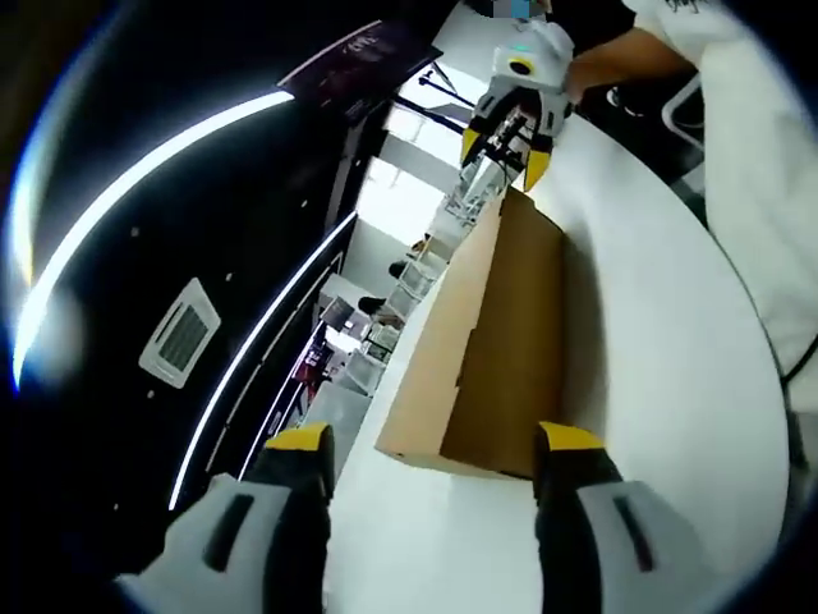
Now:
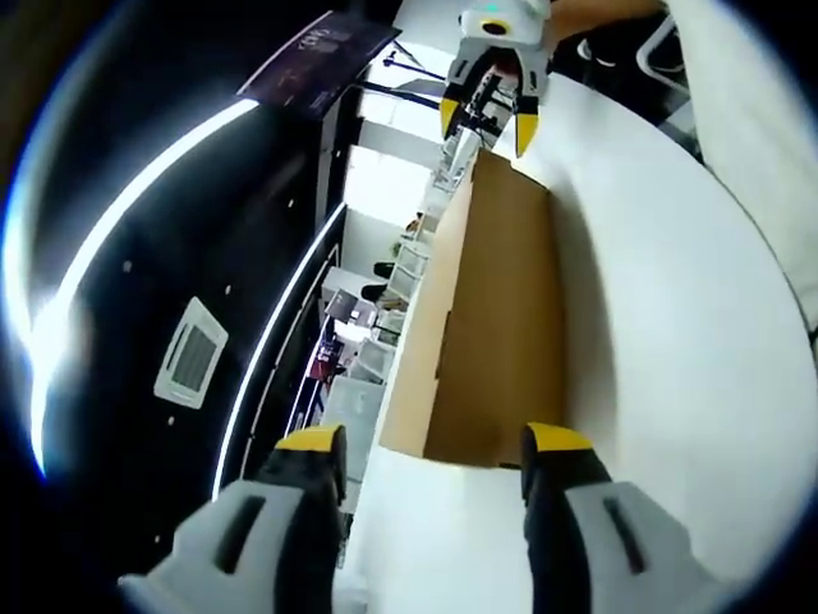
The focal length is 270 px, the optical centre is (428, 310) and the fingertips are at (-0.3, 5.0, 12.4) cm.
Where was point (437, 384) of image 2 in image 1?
[457, 391]
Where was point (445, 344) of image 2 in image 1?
[467, 357]
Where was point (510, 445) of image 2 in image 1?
[510, 452]
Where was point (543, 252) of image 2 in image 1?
[552, 288]
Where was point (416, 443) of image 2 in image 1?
[429, 444]
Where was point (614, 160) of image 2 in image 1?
[627, 211]
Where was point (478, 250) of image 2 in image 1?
[495, 278]
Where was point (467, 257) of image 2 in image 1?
[491, 282]
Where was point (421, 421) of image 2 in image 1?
[436, 424]
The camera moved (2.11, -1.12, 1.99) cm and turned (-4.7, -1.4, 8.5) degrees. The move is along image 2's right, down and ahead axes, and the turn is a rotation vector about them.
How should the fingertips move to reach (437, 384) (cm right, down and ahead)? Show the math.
In image 1: (457, 391)
Lens distortion: small
Corrected for the turn = (457, 391) rotated by (4.7, 1.4, -8.5) degrees = (473, 362)
Parallax in x = 473 - 437 = 36 px
Pixels from centre = 473 - 428 = 45 px
Depth = (focal length · move right - pixels from centre · move ahead) / parallax = (270 · 2.11 - 45 · 1.99) / 36 = (569.7 - 89.55) / 36 = 480.15 / 36 = 13.3 cm
Right of the camera = (x - centre x) · depth / focal length = (437 - 428) · 13.3 / 270 = 0.4 cm
Down from the camera = (y - centre y) · depth / focal length = (384 - 310) · 13.3 / 270 = 3.6 cm
From the fingertips = (right, down, depth) - fingertips = (0.4, 3.6, 13.3) - (-0.3, 5.0, 12.4) = (0.7, -1.4, 0.9) cm
If I closed now, would that point be between the fingertips? maybe
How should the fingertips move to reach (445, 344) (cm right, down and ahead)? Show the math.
In image 1: (467, 357)
Lens distortion: small
Corrected for the turn = (467, 357) rotated by (4.7, 1.4, -8.5) degrees = (478, 328)
Parallax in x = 478 - 445 = 33 px
Pixels from centre = 478 - 428 = 50 px
Depth = (focal length · move right - pixels from centre · move ahead) / parallax = (270 · 2.11 - 50 · 1.99) / 33 = (569.7 - 99.5) / 33 = 470.2 / 33 = 14.2 cm
Right of the camera = (x - centre x) · depth / focal length = (445 - 428) · 14.2 / 270 = 0.9 cm
Down from the camera = (y - centre y) · depth / focal length = (344 - 310) · 14.2 / 270 = 1.8 cm
From the fingertips = (right, down, depth) - fingertips = (0.9, 1.8, 14.2) - (-0.3, 5.0, 12.4) = (1.2, -3.2, 1.8) cm
If I closed now, would that point be between the fingertips? no
